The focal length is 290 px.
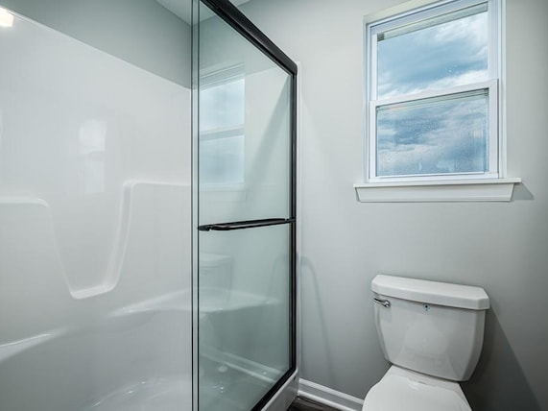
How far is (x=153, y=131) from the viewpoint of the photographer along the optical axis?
5.87ft

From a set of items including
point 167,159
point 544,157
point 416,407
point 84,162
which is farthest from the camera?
point 167,159

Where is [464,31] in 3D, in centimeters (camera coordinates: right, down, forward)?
(93, -85, 142)

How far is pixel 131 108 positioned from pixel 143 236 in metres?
0.75

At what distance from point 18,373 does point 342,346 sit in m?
1.48

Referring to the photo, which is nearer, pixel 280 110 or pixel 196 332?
pixel 196 332

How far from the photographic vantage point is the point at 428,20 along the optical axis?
4.94 feet

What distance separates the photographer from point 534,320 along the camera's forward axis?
1.22m

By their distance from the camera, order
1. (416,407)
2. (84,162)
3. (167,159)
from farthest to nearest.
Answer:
1. (167,159)
2. (84,162)
3. (416,407)

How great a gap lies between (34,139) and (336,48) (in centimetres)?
155

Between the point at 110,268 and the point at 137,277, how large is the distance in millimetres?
174

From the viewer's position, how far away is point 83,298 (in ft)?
4.67

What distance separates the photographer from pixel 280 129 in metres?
1.59

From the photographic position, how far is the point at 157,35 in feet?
6.08

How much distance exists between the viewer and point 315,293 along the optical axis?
167 centimetres

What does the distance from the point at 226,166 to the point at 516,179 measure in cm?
120

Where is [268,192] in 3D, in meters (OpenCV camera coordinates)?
(-0.03, -0.07, 1.48)

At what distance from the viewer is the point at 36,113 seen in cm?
124

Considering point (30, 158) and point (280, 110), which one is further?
point (280, 110)

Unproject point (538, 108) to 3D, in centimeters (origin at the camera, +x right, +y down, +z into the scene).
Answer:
(109, -40, 121)

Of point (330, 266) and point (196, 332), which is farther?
point (330, 266)

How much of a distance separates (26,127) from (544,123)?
7.11 feet

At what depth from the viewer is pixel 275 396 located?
1496 millimetres
